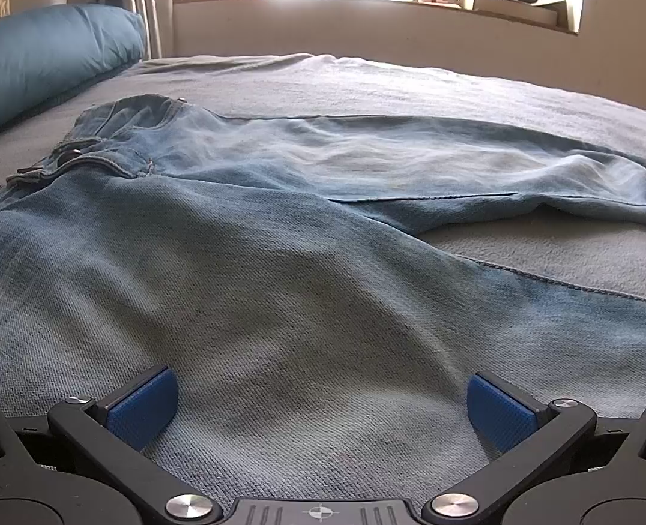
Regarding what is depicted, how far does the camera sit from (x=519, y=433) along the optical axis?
0.10m

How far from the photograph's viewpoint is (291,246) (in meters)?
0.17

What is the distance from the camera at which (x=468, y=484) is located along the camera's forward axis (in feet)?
0.21

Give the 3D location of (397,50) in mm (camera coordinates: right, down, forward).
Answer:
(234, -675, 1306)

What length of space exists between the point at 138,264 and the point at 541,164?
0.31 m

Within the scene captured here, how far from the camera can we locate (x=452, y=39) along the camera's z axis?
1.27 m

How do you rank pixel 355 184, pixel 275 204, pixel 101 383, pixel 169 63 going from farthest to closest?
pixel 169 63
pixel 355 184
pixel 275 204
pixel 101 383

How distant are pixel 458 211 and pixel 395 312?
0.337 feet

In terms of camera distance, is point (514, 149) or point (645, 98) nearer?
point (514, 149)

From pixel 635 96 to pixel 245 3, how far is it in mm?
1362

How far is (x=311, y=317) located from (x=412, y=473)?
6.5cm

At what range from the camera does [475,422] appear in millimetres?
127

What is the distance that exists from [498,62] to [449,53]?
160mm

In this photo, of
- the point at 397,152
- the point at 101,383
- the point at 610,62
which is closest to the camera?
the point at 101,383

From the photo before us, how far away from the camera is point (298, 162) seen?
311 mm

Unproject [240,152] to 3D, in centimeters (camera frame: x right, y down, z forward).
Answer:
(-6.0, -8.0, 31.7)

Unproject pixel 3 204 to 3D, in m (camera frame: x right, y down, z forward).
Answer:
(-0.206, -0.039, 0.236)

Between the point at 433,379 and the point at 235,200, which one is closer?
the point at 433,379

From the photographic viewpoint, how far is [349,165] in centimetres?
31.0

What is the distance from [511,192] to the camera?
0.829 ft

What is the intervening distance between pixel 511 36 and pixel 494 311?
1.40m

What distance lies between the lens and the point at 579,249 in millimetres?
224
